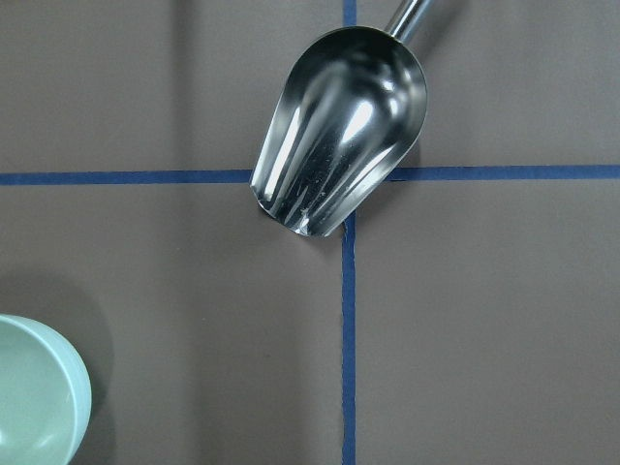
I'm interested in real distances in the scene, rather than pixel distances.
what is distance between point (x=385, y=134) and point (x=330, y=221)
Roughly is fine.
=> 7 cm
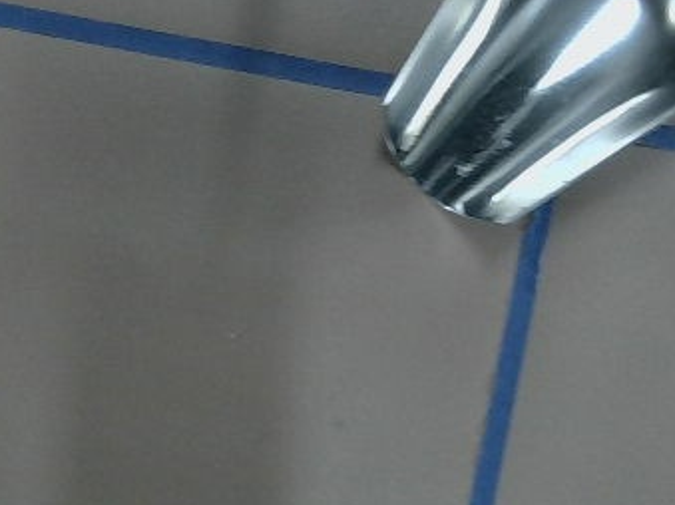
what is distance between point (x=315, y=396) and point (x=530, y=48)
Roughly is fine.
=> 16 cm
